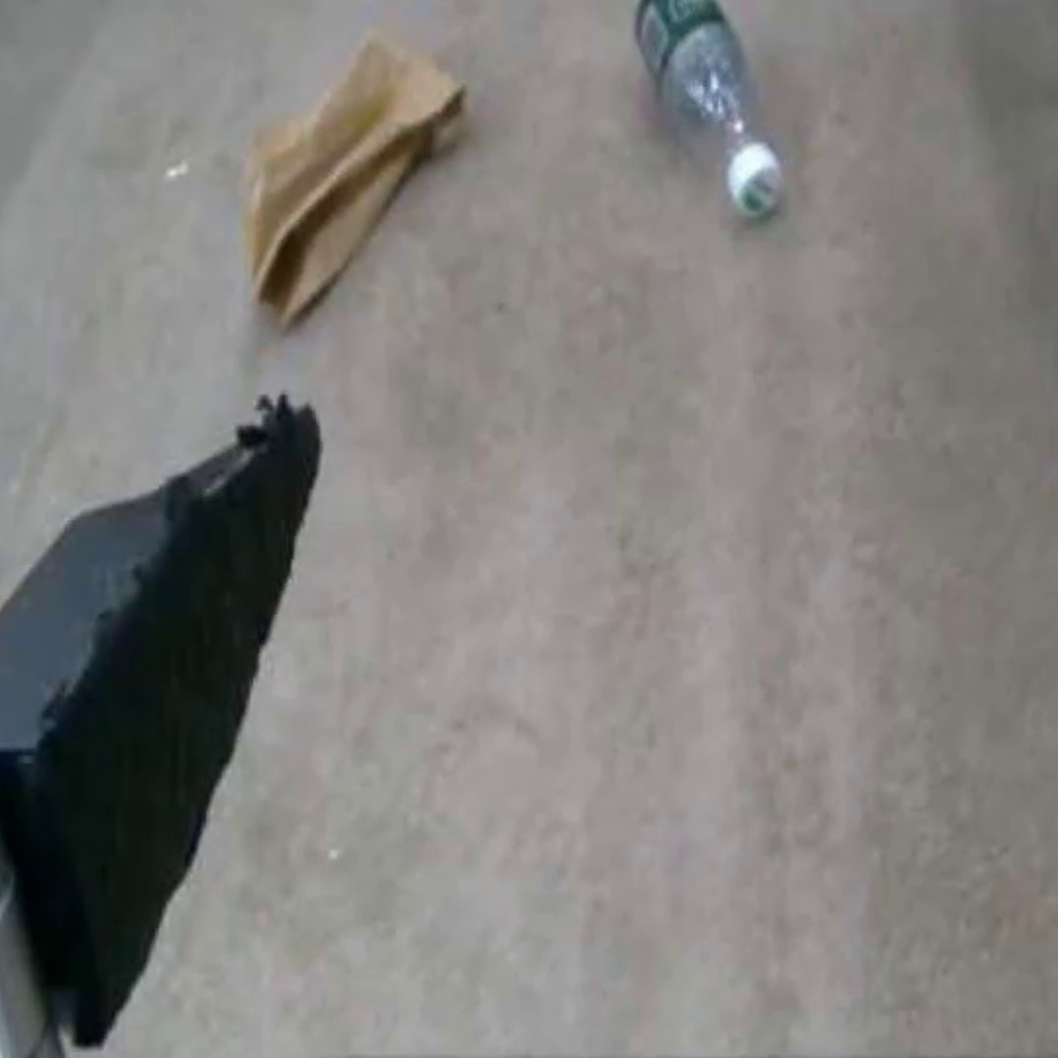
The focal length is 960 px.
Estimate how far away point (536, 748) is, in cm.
46.2
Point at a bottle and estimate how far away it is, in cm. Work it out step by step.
Position in the image: (701, 69)
Endpoints: (667, 111), (748, 80)
Apparent size = √((748 − 667)² + (111 − 80)²) = 87 px
True size ≈ 5.5 cm
Depth = focal length × true size / apparent size = 960 × 5.5 / 87 = 60.7 cm
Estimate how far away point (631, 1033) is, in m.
0.391
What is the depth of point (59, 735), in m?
0.070
